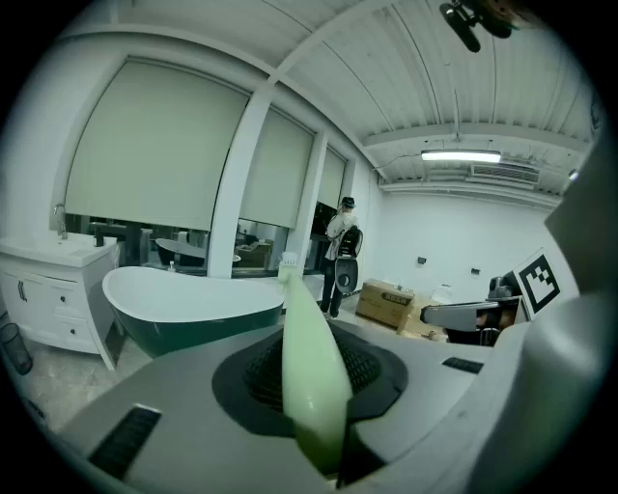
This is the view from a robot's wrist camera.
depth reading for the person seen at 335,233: 1.8 metres.
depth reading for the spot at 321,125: 1.6 metres.
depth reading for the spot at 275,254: 2.0 metres.
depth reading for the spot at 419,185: 2.4 metres.
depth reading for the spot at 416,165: 2.3 metres.
